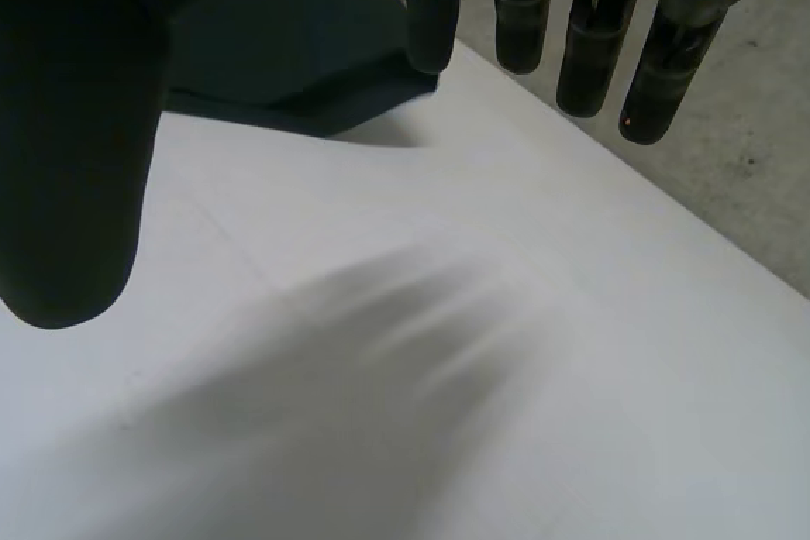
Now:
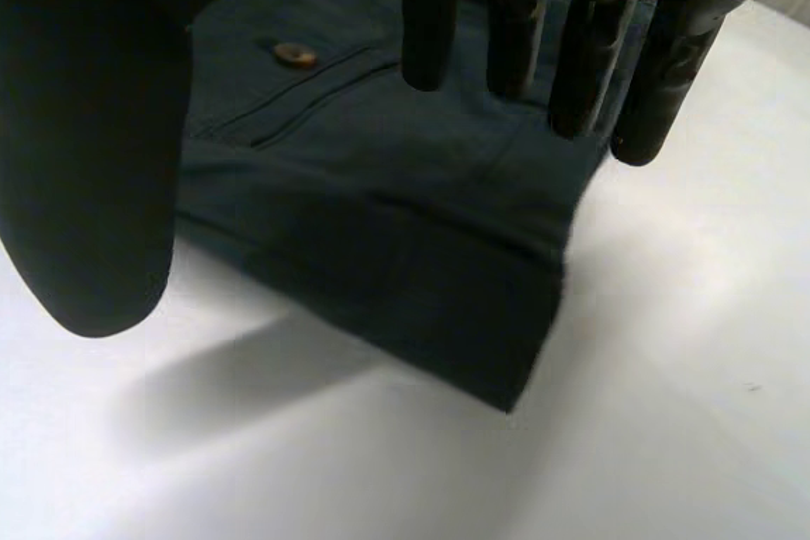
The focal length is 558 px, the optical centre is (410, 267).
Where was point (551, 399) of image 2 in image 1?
[274, 434]
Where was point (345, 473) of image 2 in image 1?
[45, 511]
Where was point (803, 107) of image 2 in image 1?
[550, 187]
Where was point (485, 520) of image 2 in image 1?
out of view
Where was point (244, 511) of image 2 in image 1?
out of view
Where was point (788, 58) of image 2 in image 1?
[547, 145]
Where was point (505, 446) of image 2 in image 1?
[221, 478]
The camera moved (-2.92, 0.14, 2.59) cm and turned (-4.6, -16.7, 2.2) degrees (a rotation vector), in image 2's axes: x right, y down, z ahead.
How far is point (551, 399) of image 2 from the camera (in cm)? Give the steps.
Same point in image 1: (274, 434)
Lens distortion: small
With the camera's turn undone = (274, 434) rotated by (4.6, 16.7, -2.2) degrees = (446, 384)
Parallax in x = 446 − 551 = -105 px
Pixels from centre = 446 − 410 = 36 px
Depth = (focal length × move right − pixels from centre × move ahead) ÷ parallax = (558 × (-2.92) − 36 × 2.59) ÷ (-105) = (-1629.36 − 93.24) ÷ (-105) = -1722.6 ÷ (-105) = 16.4 cm
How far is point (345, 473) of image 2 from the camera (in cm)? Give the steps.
Same point in image 1: (45, 511)
Lens distortion: small
With the camera's turn undone = (45, 511) rotated by (4.6, 16.7, -2.2) degrees = (259, 442)
Parallax in x = 259 − 345 = -86 px
Pixels from centre = 259 − 410 = -151 px
Depth = (focal length × move right − pixels from centre × move ahead) ÷ parallax = (558 × (-2.92) − (-151) × 2.59) ÷ (-86) = (-1629.36 − (-391.09)) ÷ (-86) = -1238.27 ÷ (-86) = 14.4 cm
